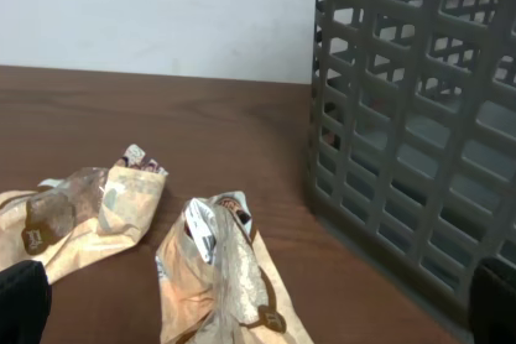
To back away from the basket at <472, 146>, should the gripper move toward the left or right side of the image?
A: left B: right

A

If this image were displayed normally, would the part of the basket at <472, 146> show up on the right or left half?
A: right B: left

A

